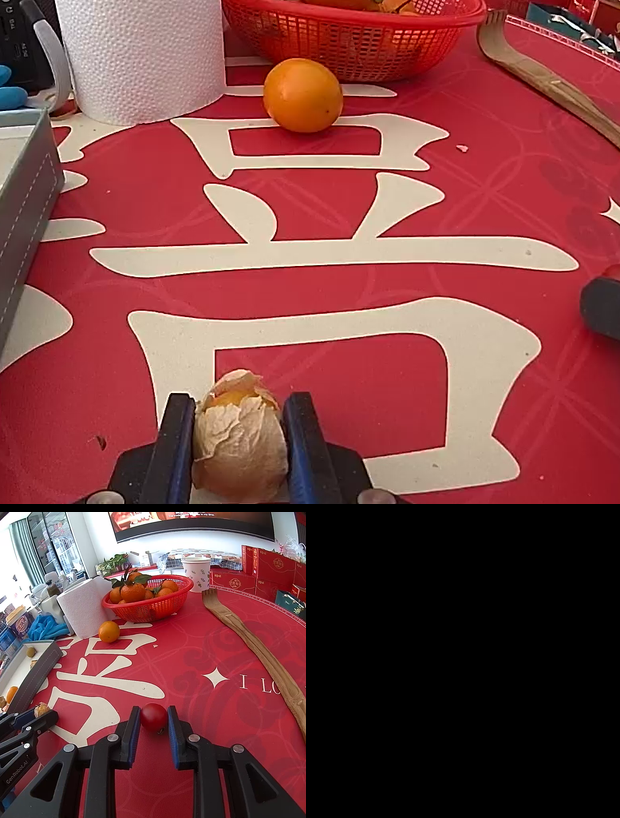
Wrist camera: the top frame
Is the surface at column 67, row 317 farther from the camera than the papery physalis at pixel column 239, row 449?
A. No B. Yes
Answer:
B
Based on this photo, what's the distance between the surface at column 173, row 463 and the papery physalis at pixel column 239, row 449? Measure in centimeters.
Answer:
1.8 cm
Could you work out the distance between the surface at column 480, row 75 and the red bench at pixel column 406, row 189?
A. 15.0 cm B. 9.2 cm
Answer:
A
